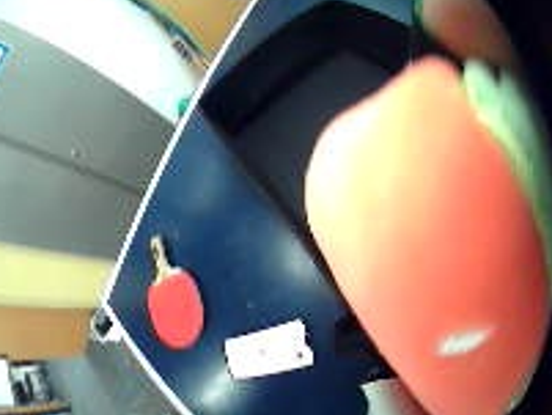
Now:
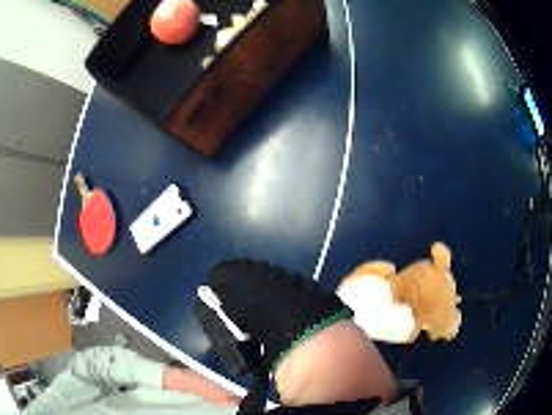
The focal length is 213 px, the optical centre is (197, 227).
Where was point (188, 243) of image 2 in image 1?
[293, 384]
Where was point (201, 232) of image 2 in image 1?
[314, 380]
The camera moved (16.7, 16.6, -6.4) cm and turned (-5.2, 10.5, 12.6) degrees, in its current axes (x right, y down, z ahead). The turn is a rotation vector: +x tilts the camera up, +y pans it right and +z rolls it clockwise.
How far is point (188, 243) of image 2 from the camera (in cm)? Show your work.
In image 1: (293, 384)
Lens distortion: too large to triangulate
Depth ≈ 38.7 cm
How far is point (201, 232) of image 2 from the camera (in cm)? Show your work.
In image 1: (314, 380)
Lens distortion: too large to triangulate
Depth ≈ 37.3 cm
